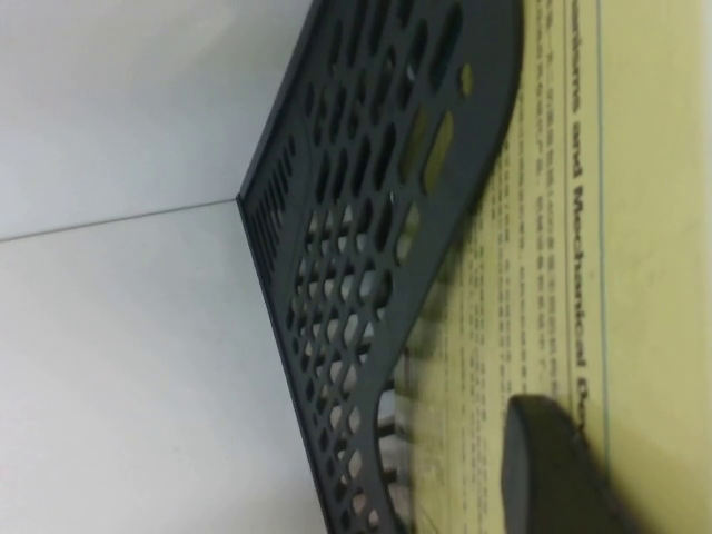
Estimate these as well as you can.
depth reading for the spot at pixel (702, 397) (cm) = 8
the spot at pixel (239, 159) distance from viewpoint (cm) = 40
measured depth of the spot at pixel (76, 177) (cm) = 36
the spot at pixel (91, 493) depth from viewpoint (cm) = 34
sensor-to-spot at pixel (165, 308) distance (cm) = 39
